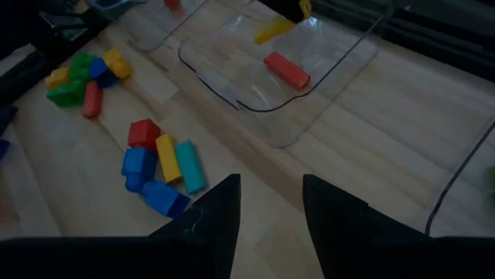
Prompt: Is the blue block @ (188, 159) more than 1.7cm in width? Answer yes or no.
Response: Yes

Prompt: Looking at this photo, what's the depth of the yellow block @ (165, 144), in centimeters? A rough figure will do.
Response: 36cm

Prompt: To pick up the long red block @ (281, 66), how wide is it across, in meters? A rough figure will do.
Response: 0.03m

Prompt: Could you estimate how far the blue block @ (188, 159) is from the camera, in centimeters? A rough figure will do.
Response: 34cm

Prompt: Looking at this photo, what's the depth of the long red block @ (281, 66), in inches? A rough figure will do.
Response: 14in

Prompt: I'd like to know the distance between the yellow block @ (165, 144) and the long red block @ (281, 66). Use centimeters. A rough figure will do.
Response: 20cm

